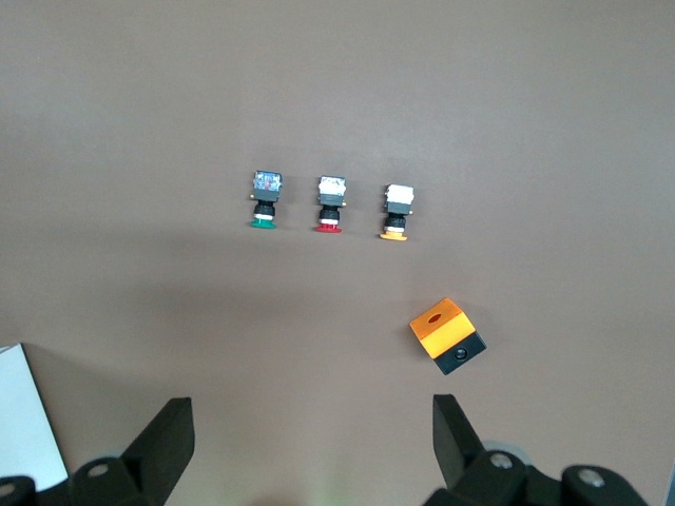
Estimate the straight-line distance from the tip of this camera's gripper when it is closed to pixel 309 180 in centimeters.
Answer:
45.3

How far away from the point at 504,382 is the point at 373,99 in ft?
1.574

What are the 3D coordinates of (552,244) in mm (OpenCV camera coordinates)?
(320, -16, 612)

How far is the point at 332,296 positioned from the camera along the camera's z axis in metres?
0.615

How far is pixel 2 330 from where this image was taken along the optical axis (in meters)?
0.604

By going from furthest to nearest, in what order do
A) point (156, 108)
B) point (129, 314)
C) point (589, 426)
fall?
point (589, 426)
point (129, 314)
point (156, 108)

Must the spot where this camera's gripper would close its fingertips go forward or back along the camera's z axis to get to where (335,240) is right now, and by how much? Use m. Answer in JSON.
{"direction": "forward", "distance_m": 0.437}

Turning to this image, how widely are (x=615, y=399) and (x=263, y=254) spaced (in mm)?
614

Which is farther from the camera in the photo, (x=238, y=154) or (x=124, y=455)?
(x=238, y=154)

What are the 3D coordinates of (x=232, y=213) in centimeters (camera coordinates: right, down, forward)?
(-15.5, -5.9, 58.8)

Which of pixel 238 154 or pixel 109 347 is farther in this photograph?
pixel 109 347

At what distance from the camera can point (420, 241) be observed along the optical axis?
1.985ft

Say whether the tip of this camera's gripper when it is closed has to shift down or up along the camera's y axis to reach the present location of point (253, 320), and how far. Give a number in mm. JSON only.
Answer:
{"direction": "down", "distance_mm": 41}

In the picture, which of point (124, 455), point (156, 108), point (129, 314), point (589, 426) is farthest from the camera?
point (589, 426)

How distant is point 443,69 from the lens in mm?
563

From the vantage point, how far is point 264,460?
0.659 metres

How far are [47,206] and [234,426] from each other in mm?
429

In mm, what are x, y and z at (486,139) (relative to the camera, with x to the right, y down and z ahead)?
(210, -165, 582)

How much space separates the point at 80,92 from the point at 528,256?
680 millimetres

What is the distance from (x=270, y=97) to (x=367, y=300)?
32.3 centimetres

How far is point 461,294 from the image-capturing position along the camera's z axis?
62.2cm

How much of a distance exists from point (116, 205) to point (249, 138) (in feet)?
0.699

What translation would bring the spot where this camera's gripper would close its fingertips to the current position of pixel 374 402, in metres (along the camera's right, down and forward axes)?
(0.066, 0.175, 0.485)

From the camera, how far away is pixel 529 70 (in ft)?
1.861

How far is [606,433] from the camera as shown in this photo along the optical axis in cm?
67.2

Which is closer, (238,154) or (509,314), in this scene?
(238,154)

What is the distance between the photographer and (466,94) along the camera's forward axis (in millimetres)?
570
